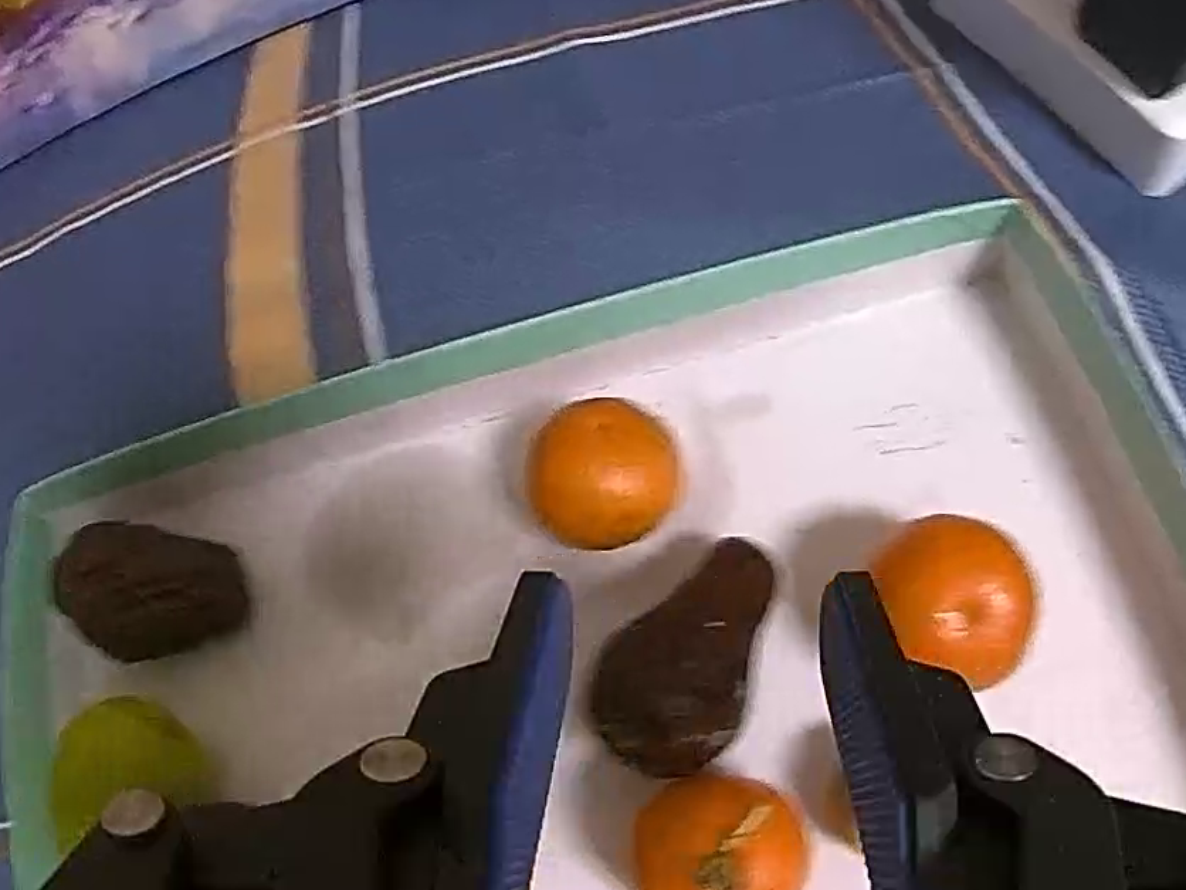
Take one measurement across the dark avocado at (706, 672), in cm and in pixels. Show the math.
Actual size ~ 2.8 cm
Endpoints: (646, 612), (746, 711)
Apparent size = sqrt((746 - 646)**2 + (711 - 612)**2) = 141 px
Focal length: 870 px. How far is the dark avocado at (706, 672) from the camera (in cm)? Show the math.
Depth = focal length * actual size / apparent size = 870 * 2.8 / 141 = 17.3 cm
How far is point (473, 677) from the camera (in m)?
0.09
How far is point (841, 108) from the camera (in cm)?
27.0
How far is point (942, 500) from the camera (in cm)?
20.3
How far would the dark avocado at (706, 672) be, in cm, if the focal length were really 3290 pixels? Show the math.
Depth = focal length * actual size / apparent size = 3290 * 2.8 / 141 = 65.3 cm
